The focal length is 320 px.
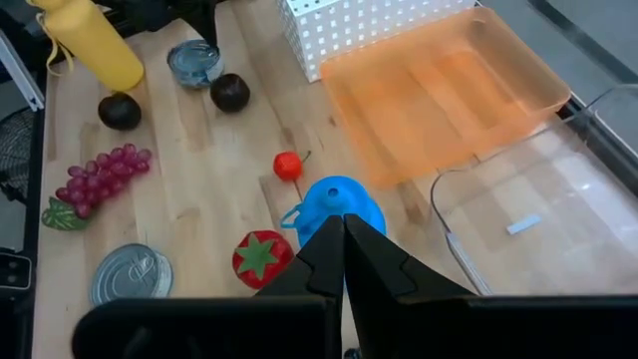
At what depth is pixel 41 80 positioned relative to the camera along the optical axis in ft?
1.957

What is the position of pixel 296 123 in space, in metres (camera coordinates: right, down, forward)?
(-0.031, -0.080, 0.482)

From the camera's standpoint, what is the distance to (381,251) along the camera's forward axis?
78 millimetres

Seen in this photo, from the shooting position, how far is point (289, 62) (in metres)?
0.540

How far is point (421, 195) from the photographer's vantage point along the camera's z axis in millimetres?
406

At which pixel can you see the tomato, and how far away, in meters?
(260,253), 0.336 meters

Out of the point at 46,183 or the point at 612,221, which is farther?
the point at 46,183

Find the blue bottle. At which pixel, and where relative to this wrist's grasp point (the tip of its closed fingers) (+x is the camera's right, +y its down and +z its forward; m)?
[334, 204], offset (0.000, -0.001, 0.098)

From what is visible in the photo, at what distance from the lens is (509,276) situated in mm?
350

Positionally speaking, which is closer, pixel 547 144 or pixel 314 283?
pixel 314 283

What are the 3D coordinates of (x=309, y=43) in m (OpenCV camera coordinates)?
(-0.011, -0.184, 0.445)

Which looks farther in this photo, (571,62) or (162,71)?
(571,62)

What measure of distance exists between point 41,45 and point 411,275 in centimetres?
80.7

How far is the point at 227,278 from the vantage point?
0.391 m

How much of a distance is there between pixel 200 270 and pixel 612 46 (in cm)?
205.6

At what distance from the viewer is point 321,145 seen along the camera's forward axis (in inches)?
18.05

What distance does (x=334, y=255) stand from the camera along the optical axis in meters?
0.075

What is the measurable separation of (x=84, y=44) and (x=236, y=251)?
400 mm

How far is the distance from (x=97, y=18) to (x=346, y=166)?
423 millimetres

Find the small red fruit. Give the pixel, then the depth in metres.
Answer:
(287,164), 0.413 metres
